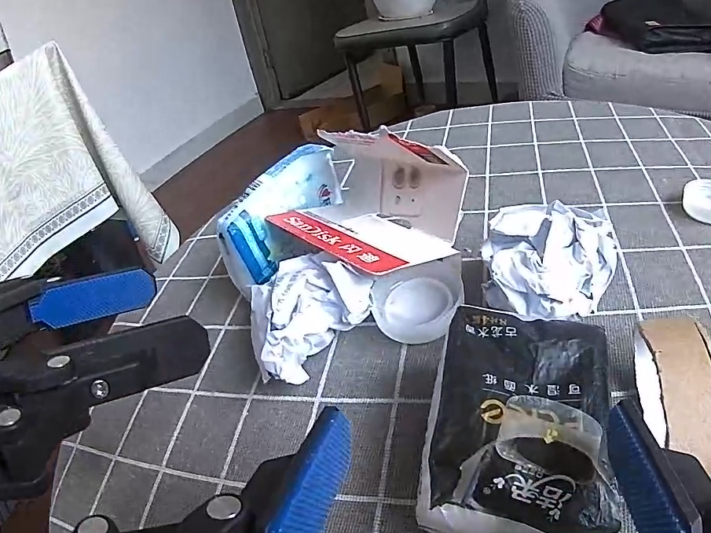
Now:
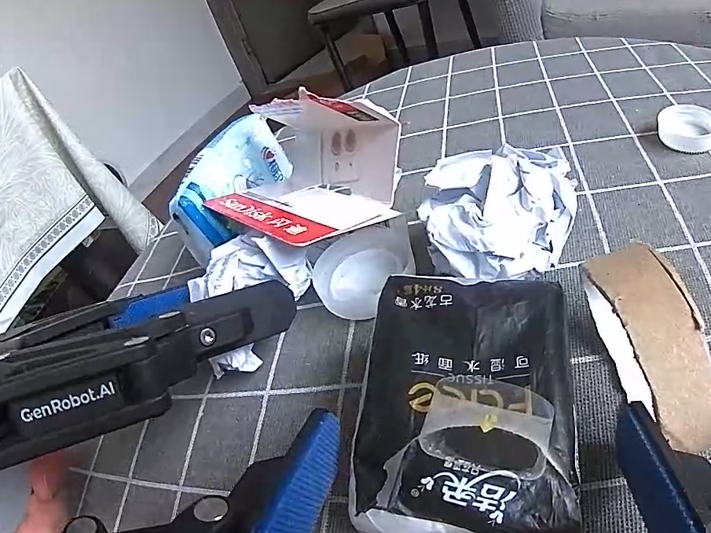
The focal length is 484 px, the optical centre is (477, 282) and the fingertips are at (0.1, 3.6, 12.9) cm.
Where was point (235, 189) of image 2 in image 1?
[292, 207]
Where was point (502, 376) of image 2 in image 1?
[558, 399]
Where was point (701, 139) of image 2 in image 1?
out of view
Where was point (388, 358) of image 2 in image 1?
[462, 376]
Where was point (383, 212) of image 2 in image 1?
[447, 250]
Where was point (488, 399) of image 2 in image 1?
[547, 417]
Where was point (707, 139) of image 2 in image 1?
out of view
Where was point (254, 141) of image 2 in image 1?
[314, 165]
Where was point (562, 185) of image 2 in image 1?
[604, 242]
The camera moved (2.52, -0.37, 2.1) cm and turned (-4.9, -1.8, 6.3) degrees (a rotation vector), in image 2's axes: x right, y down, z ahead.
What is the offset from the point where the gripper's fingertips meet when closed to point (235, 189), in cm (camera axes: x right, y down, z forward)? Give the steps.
Match in image 1: (292, 207)
Lens distortion: too large to triangulate
Estimated depth ≈ 18.9 cm
Right of the camera ≈ -10.5 cm
Down from the camera ≈ -4.1 cm
From the fingertips = (right, down, depth) − fingertips = (-10.5, -4.1, 18.9) − (0.1, 3.6, 12.9) = (-10.6, -7.7, 6.0) cm
If I closed now, would that point be between the fingertips? no
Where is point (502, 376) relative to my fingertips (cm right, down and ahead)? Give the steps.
Match in image 1: (558, 399)
Lens distortion: small
With the camera's turn undone = (558, 399) rotated by (4.9, 1.8, -6.3) degrees = (582, 346)
Disparity in x = 582 − 502 = 80 px
Pixels from centre = 582 − 477 = 105 px
Depth = (focal length × move right − pixels from centre × move ahead) ÷ disparity = (484 × 2.52 − 105 × 2.1) ÷ 80 = (1219.68 − 220.5) ÷ 80 = 999.18 ÷ 80 = 12.5 cm
Right of the camera = (x − centre x) × depth ÷ focal length = (502 − 477) × 12.5 ÷ 484 = 0.6 cm
Down from the camera = (y − centre y) × depth ÷ focal length = (376 − 282) × 12.5 ÷ 484 = 2.4 cm
From the fingertips = (right, down, depth) − fingertips = (0.6, 2.4, 12.5) − (0.1, 3.6, 12.9) = (0.5, -1.2, -0.4) cm
If I closed now, would that point be between the fingertips? maybe
